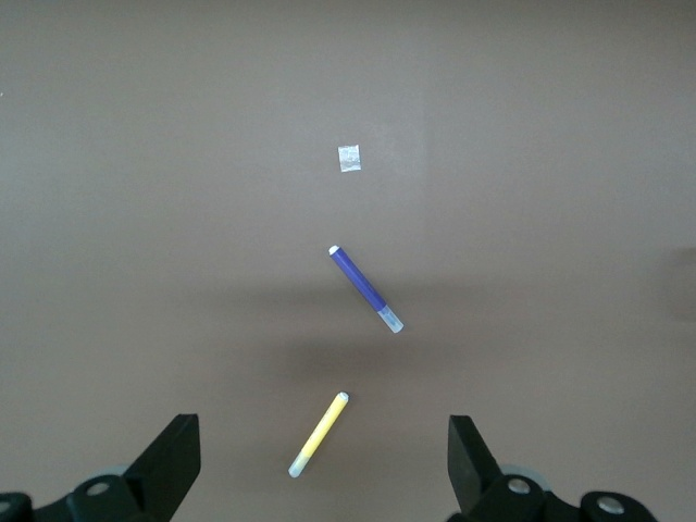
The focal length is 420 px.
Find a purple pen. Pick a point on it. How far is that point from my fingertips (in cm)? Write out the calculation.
Where the fingertips would meet: at (324, 425), depth ≈ 16.4 cm
Purple pen: at (337, 252), depth ≈ 51.2 cm
Forward = object depth − fingertip depth = 51.2 − 16.4 = 34.8 cm
Right of the fingertips ≈ -0.6 cm
Down from the fingertips ≈ -7.8 cm
Straight-line distance = √(forward² + right² + down²) = √(34.8² + (-0.6)² + (-7.8)²) = 35.7 cm
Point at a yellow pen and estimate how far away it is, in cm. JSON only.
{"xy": [339, 402], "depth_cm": 53.6}
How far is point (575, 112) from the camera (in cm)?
49.0
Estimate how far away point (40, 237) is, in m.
0.52
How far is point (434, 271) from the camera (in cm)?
51.9
